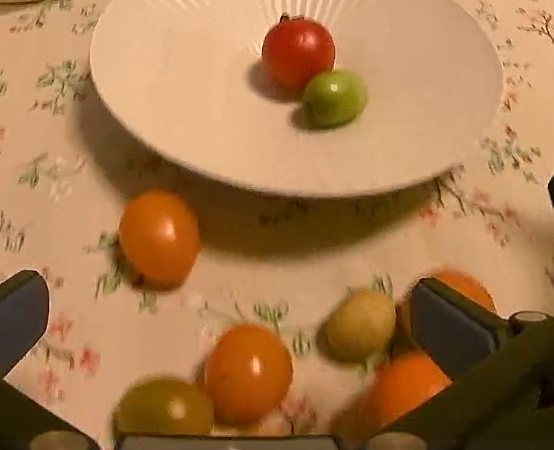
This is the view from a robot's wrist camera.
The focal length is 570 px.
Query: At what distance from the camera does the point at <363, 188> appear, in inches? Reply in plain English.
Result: From the viewpoint of this photo, the point at <363, 188> is 8.5 inches away.
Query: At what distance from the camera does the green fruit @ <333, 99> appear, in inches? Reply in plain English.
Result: From the viewpoint of this photo, the green fruit @ <333, 99> is 10.7 inches away.
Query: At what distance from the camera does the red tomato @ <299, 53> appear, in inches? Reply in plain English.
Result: From the viewpoint of this photo, the red tomato @ <299, 53> is 11.1 inches away.
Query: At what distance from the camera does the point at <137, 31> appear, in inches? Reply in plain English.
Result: From the viewpoint of this photo, the point at <137, 31> is 11.1 inches away.
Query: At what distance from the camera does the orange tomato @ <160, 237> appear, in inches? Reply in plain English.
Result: From the viewpoint of this photo, the orange tomato @ <160, 237> is 8.5 inches away.
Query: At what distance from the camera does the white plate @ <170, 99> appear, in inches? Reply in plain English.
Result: From the viewpoint of this photo, the white plate @ <170, 99> is 10.5 inches away.
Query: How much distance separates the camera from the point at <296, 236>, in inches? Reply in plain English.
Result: The point at <296, 236> is at a depth of 9.8 inches.
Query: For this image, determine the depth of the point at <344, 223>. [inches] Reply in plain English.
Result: The point at <344, 223> lies at roughly 10.0 inches from the camera.
